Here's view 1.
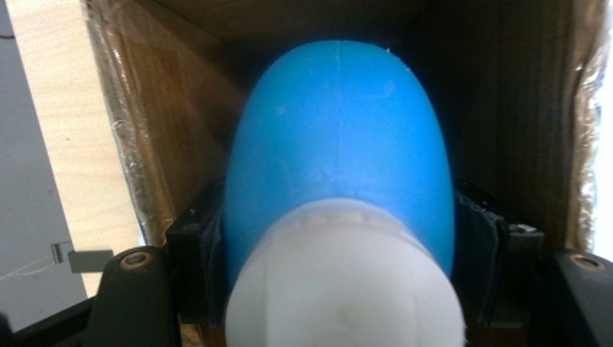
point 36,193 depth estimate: 1035 mm
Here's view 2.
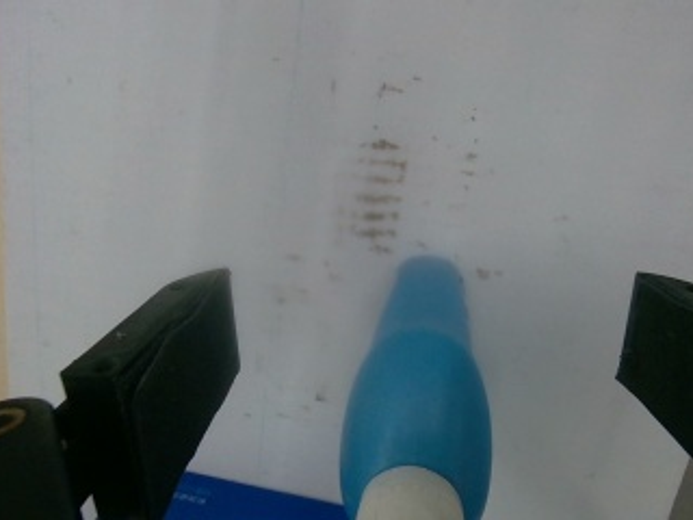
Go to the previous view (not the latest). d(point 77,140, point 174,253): 266 mm
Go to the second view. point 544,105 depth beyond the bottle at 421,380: 118 mm
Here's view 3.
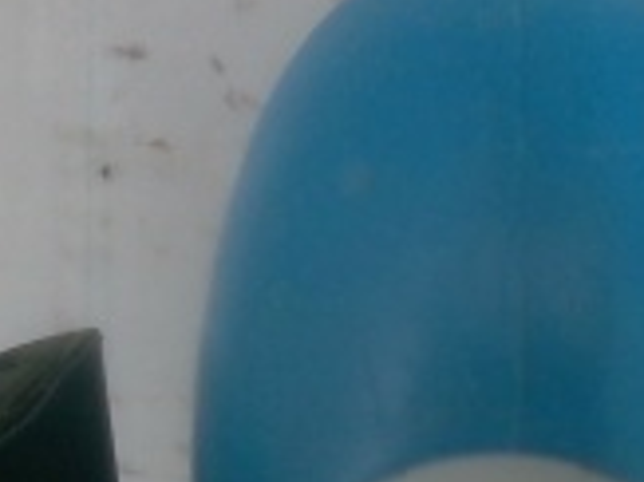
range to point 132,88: 230 mm
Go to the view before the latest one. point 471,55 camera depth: 273 mm
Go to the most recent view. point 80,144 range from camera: 235 mm
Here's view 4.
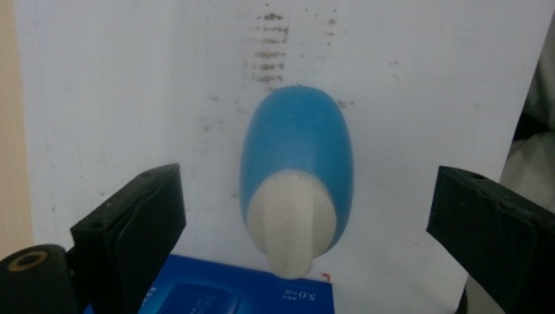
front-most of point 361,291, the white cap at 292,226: the white cap at 292,226
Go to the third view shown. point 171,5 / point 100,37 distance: 21 mm
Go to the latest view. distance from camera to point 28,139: 317 mm
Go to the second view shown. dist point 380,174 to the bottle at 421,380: 172 mm
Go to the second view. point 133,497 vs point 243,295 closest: point 133,497
